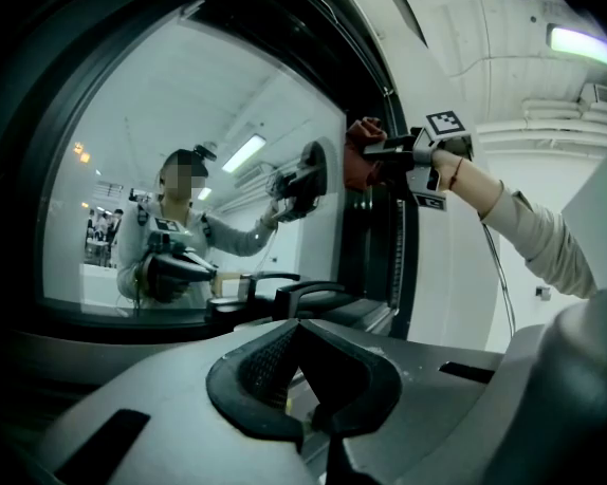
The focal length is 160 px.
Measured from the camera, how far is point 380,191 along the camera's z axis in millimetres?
429

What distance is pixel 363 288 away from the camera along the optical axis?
1.400ft

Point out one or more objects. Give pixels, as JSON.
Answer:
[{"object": "ceiling light strip", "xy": [586, 41]}]

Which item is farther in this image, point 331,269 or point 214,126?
point 214,126

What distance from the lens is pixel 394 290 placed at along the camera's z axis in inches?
14.78

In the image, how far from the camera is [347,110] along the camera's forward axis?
0.539 metres

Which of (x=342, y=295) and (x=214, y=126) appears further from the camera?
(x=214, y=126)

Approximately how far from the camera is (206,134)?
185.8 cm

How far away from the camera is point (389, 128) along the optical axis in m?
0.420

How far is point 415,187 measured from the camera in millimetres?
208

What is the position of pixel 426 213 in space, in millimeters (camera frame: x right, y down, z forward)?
(358, -83, 402)

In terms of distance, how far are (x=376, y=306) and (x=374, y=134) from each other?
1.173 feet

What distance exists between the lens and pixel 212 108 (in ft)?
4.722

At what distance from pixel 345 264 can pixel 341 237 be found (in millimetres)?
89

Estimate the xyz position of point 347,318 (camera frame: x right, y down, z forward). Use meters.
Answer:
(0.075, 0.129, 0.252)

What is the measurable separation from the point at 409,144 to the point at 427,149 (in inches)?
1.63

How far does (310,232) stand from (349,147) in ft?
1.237

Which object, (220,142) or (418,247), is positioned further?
(220,142)
